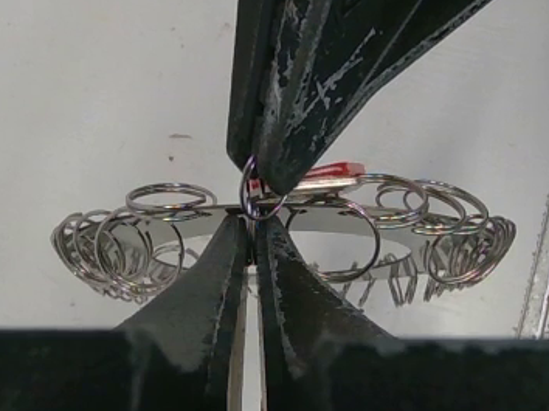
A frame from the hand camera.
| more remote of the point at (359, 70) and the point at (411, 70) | the point at (411, 70) |
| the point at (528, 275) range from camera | 357 mm |
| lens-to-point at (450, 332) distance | 352 mm |
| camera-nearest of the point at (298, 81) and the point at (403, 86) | the point at (298, 81) |
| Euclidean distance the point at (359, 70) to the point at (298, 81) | 17 mm |
